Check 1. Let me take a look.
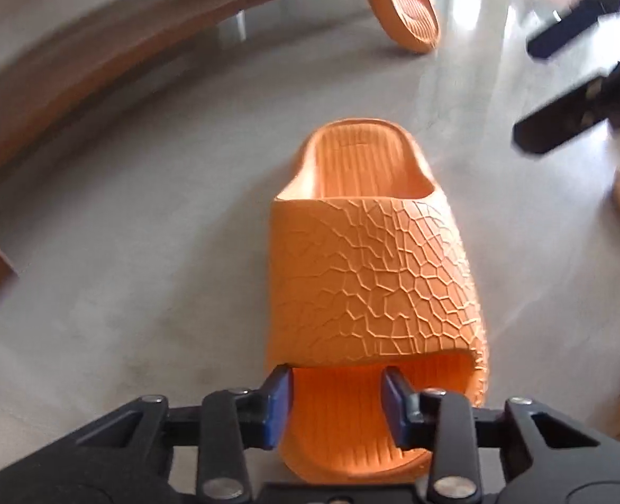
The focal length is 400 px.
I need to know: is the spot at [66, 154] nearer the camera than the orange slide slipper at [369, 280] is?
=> No
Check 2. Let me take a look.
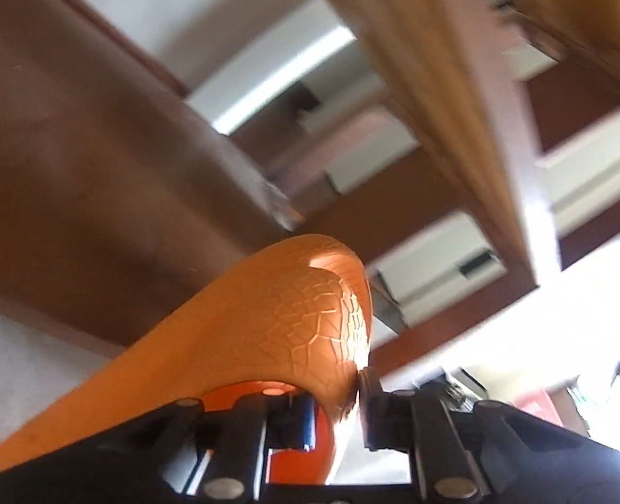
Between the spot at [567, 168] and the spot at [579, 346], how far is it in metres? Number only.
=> 1.098
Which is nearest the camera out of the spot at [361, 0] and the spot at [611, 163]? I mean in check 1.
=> spot at [611, 163]
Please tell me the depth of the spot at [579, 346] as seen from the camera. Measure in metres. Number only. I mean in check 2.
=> 1.582
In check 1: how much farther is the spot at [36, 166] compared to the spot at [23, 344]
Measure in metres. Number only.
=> 0.126
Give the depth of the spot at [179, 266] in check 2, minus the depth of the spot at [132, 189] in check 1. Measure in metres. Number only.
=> -0.081
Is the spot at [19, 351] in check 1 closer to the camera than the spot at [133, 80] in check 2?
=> Yes
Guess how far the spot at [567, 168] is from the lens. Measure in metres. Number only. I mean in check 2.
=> 0.977
